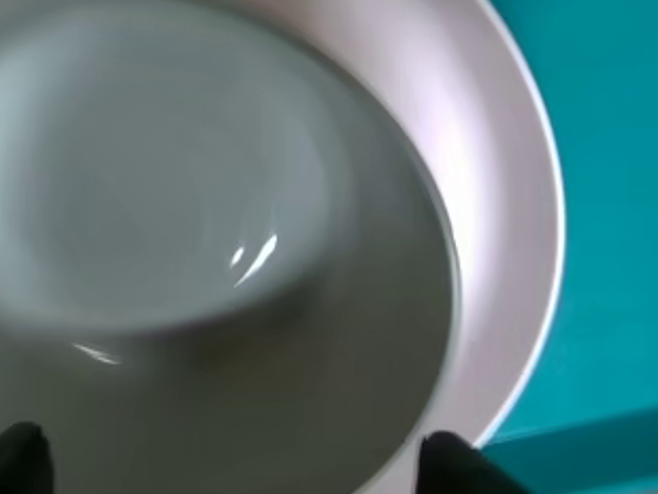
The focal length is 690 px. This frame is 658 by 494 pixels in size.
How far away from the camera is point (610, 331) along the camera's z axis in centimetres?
19.0

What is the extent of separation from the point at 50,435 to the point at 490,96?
0.123m

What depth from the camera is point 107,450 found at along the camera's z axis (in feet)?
0.523

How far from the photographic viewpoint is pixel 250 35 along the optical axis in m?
0.141

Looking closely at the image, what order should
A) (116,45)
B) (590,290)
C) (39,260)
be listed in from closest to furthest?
(116,45), (39,260), (590,290)

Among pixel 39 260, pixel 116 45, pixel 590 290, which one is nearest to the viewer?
pixel 116 45

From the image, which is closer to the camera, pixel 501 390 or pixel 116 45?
pixel 116 45

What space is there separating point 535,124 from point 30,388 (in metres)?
0.128

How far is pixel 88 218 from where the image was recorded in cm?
16.0

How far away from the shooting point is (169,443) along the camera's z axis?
6.39 inches

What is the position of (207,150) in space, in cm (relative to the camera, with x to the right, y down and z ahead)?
(-2.8, -2.2, 15.5)

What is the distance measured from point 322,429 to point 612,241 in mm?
84

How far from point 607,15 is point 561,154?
0.102 feet

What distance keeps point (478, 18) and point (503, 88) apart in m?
0.015

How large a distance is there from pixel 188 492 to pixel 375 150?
8.7 cm

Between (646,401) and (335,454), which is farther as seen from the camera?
(646,401)

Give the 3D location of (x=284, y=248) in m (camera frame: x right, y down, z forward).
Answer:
(-0.011, 0.000, 0.166)

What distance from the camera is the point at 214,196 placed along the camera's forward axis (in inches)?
6.33

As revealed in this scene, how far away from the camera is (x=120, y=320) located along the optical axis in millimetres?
172

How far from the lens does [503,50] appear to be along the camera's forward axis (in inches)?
5.24

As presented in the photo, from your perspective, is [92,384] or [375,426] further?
[92,384]

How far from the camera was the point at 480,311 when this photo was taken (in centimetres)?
16.8

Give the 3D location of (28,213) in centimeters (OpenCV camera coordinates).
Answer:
(-7.2, -0.8, 15.7)
